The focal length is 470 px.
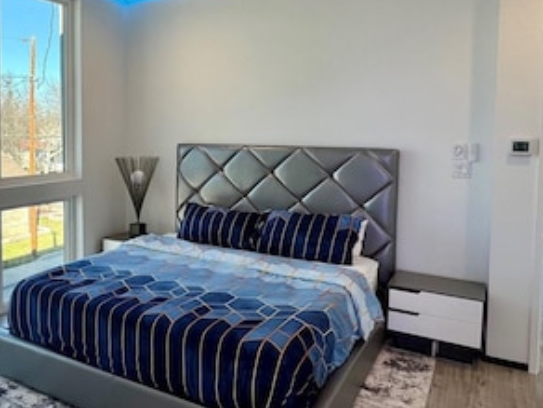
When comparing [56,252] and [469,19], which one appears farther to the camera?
[56,252]

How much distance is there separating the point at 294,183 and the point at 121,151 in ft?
6.94

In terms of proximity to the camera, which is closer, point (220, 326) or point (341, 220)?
point (220, 326)

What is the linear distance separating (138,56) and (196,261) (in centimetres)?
263

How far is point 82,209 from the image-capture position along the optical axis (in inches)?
181

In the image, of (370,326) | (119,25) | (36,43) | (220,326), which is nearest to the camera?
(220,326)

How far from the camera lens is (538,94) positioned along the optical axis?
11.1 ft

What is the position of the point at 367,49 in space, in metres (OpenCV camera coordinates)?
(0.77, -1.32, 4.03)

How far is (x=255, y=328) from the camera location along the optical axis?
7.93ft

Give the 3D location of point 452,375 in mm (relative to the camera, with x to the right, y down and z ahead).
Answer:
(1153, 1113, 3514)

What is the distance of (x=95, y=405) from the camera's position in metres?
2.60

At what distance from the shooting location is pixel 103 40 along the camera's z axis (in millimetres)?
4628

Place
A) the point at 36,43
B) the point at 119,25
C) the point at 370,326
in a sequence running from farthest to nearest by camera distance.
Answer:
1. the point at 119,25
2. the point at 36,43
3. the point at 370,326

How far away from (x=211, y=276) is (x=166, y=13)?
9.82ft

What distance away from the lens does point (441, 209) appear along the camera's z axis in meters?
3.98

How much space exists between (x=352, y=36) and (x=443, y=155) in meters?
1.23

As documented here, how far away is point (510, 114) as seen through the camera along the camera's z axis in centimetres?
345

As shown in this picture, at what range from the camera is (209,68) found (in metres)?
4.61

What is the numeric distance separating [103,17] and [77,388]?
365 centimetres

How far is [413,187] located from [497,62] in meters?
1.09

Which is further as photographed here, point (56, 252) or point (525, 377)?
point (56, 252)

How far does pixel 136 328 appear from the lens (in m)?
2.44

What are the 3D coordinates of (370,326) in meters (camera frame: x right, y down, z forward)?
(0.61, 0.78, 3.33)
